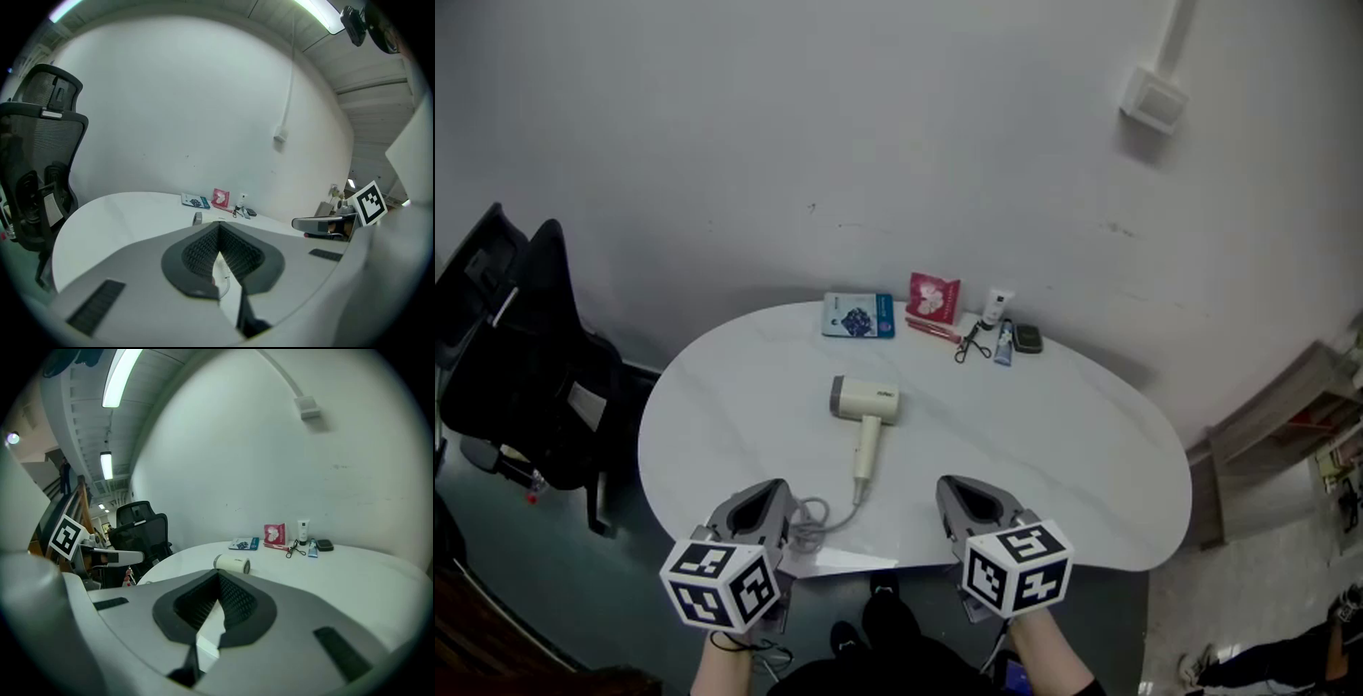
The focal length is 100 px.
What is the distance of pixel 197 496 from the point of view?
74.0cm

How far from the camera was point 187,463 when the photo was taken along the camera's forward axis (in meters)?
0.71

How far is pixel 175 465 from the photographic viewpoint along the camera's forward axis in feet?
2.69

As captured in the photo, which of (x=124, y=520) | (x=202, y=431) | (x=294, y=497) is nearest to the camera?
(x=294, y=497)

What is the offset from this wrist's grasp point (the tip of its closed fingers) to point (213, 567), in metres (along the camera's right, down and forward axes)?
(-0.004, 0.111, 0.236)

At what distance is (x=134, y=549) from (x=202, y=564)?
0.67 meters

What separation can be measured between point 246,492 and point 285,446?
0.934 ft

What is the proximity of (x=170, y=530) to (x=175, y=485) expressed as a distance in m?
0.60

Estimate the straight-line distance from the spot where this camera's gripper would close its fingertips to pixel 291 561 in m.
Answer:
0.35

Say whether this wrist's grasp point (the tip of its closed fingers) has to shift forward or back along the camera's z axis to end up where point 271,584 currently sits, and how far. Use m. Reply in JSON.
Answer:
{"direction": "back", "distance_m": 0.036}

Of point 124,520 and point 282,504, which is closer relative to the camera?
point 282,504

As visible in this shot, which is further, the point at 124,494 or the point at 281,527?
the point at 124,494

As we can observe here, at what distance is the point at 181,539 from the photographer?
1.11 m

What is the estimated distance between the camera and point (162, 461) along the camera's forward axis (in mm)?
940

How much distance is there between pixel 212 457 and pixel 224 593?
658mm

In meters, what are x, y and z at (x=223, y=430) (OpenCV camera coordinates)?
(0.035, -0.502, 0.463)

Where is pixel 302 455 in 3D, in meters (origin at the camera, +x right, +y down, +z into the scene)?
(0.345, -0.264, 0.298)

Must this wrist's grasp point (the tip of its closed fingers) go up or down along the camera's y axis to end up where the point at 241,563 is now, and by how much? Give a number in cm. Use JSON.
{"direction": "down", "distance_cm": 7.6}

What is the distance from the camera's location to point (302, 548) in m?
0.35

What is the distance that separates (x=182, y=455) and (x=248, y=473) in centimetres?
58.2

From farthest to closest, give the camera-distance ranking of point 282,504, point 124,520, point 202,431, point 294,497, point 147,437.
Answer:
point 147,437 > point 124,520 > point 202,431 > point 282,504 > point 294,497

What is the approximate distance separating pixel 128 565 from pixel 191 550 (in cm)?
45.4

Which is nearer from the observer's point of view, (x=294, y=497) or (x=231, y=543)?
(x=294, y=497)

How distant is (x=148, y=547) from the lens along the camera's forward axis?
79.3cm

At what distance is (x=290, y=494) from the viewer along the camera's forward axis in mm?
381

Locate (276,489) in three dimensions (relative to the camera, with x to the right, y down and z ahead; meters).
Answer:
(0.266, -0.139, 0.414)

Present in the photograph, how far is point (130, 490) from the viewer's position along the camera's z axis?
2.64 metres
